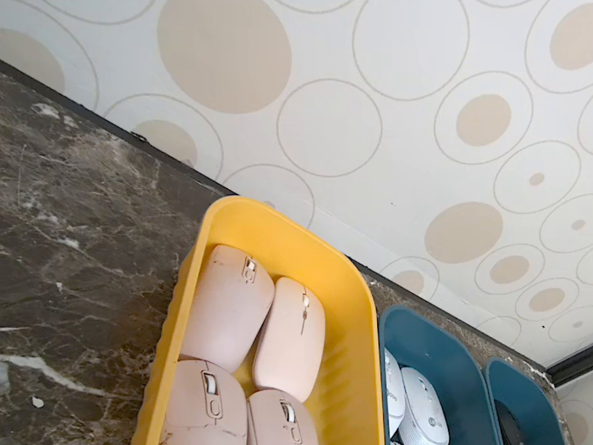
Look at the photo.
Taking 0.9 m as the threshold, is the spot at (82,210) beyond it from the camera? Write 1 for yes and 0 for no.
0

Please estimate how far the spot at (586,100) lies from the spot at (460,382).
approx 0.312 m

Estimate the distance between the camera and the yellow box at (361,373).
Around 0.374 m.

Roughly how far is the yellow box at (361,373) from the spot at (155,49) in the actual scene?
Close to 0.302 m.

